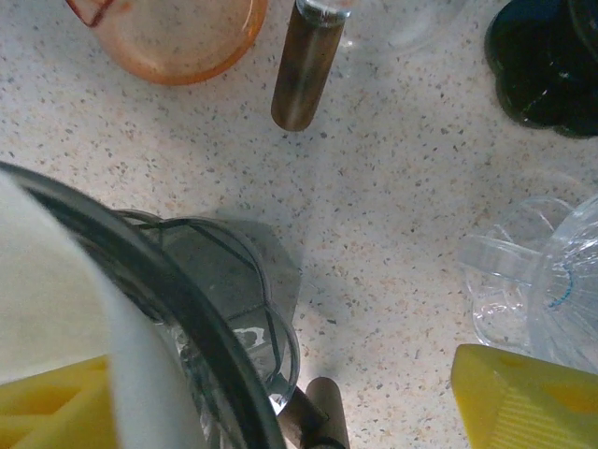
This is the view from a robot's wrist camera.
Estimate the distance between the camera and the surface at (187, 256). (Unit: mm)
116 mm from the camera.
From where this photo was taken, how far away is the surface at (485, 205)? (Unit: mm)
I'd estimate 215 mm.
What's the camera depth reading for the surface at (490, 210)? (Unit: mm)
Its depth is about 215 mm.
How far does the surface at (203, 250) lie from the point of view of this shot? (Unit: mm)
Roughly 117 mm.
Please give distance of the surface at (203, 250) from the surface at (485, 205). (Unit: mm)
Just about 173 mm.
